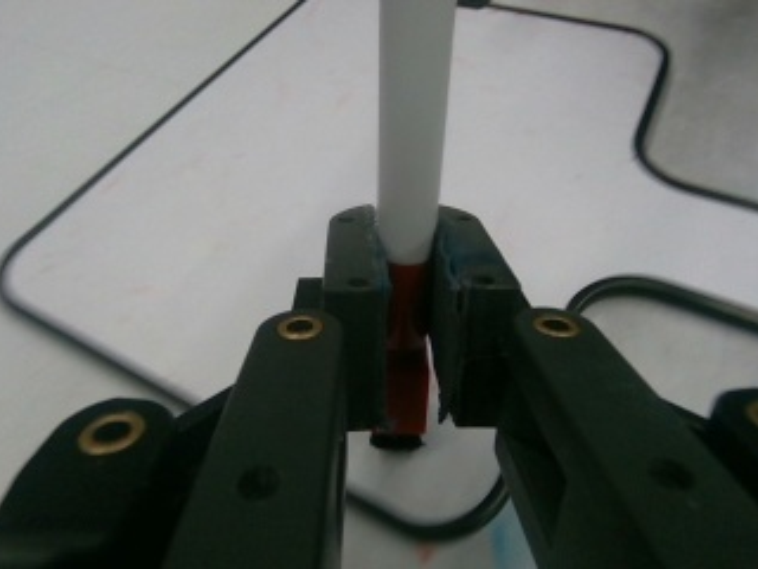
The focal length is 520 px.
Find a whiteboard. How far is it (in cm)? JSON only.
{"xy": [226, 214], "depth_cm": 16.2}
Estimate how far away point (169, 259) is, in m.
0.153
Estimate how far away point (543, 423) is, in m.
0.064
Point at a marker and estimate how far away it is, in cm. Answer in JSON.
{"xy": [415, 131], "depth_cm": 8.1}
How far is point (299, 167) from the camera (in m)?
0.173
